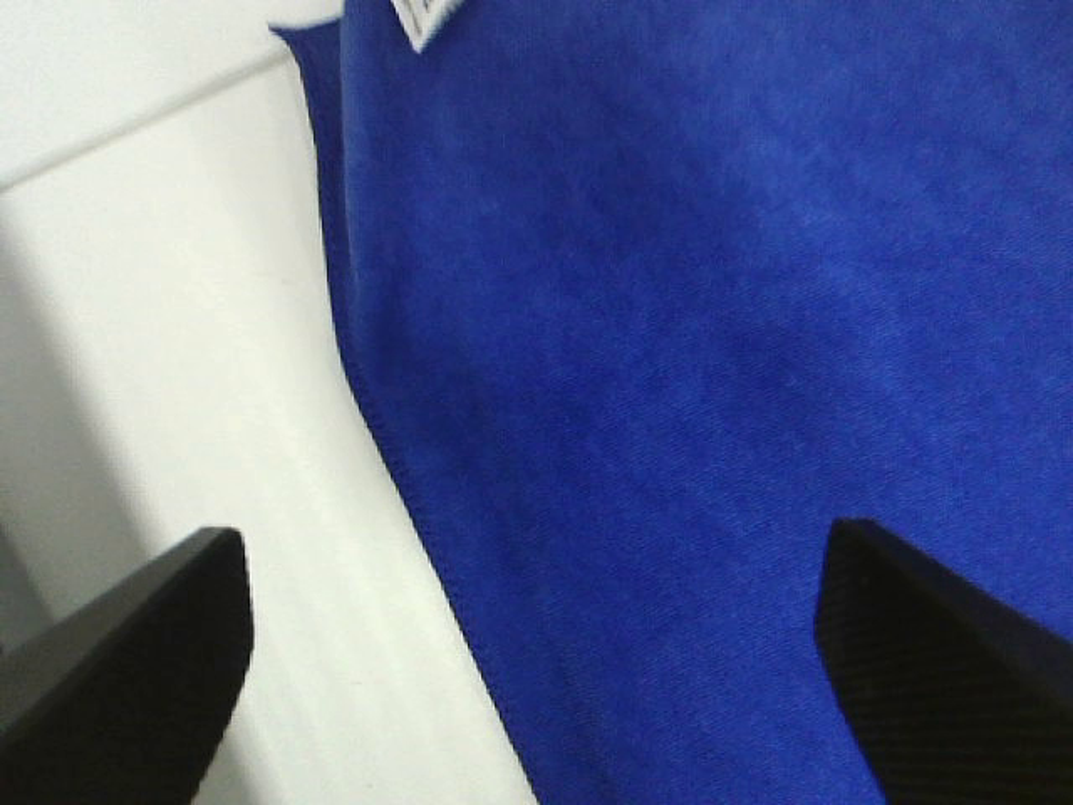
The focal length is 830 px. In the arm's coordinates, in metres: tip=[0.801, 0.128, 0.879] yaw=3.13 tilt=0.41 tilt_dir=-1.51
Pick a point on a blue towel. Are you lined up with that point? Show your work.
Blue towel: pixel (701, 277)
Going straight down, the gripper lands at: (536, 481)
Error right in the picture ≈ 0.053 m
Error up in the picture ≈ 0.069 m
Picture right, in the arm's axes = (cos(yaw), sin(yaw)) = (cos(3.13), sin(3.13)) = (-1.000, 0.012)
Picture up, in the arm's axes = (-sin(yaw), cos(yaw)) = (-0.012, -1.000)
Move = error right × picture right + error up × picture up = 0.053 × (-1.000, 0.012) + 0.069 × (-0.012, -1.000) = (-0.054, -0.068) m
Goal = tip + move = (0.801, 0.128) + (-0.054, -0.068) = (0.747, 0.060) m
Distance to move = √((-0.054)² + (-0.068)²) = 0.087 m
Lined up (within 0.02 m)? 0.087 ≥ 0.02, so no
